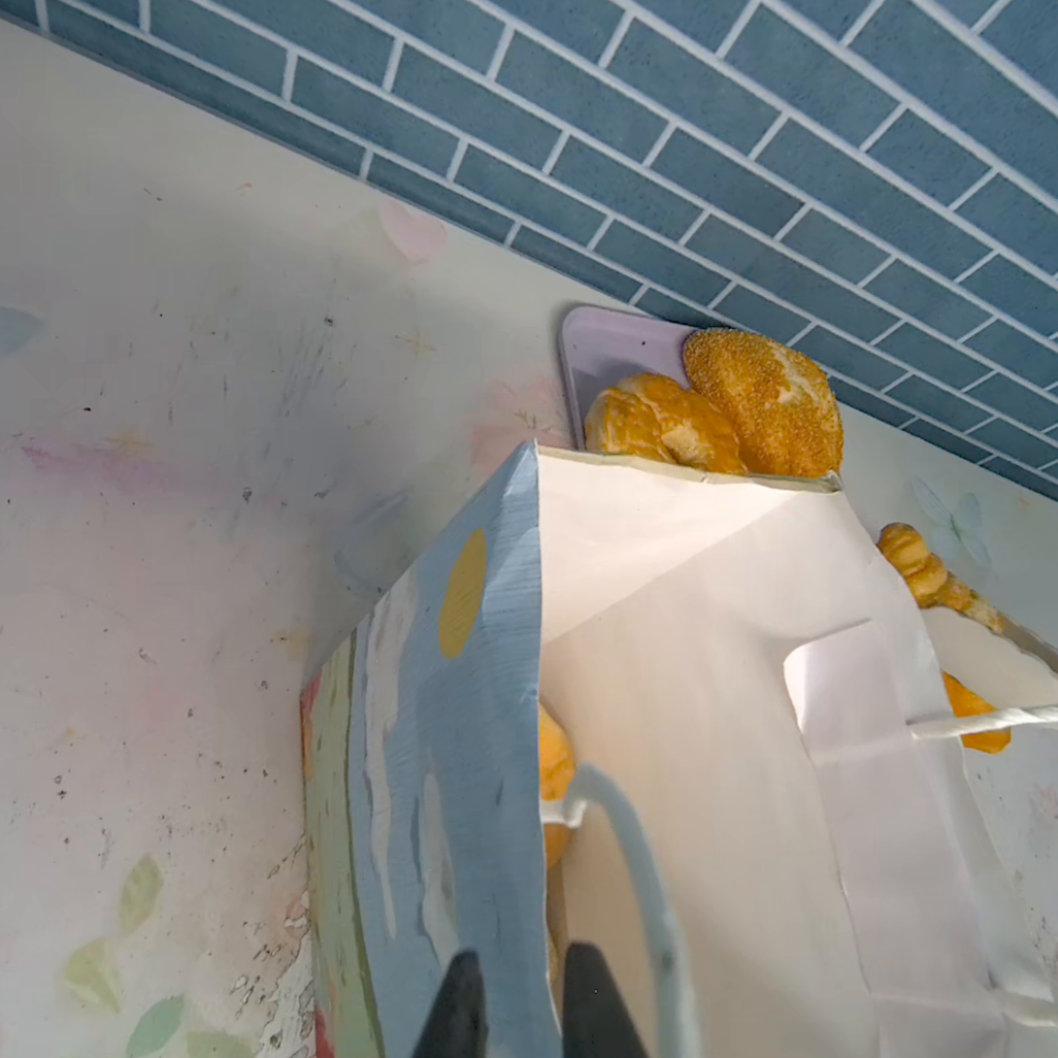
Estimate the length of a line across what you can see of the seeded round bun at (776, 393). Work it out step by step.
Actual span: about 8.4 cm
Opposite edges: (733, 423), (818, 366)
Apparent span = sqrt((818 - 733)^2 + (423 - 366)^2) = 102 px
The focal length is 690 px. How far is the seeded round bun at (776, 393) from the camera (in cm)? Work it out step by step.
Distance = focal length * actual span / apparent span = 690 * 8.4 / 102 = 56.8 cm
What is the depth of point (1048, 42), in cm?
41.4
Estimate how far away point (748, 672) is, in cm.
23.8
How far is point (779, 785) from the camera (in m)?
0.234
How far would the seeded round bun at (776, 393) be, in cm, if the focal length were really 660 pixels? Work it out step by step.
Distance = focal length * actual span / apparent span = 660 * 8.4 / 102 = 54.4 cm
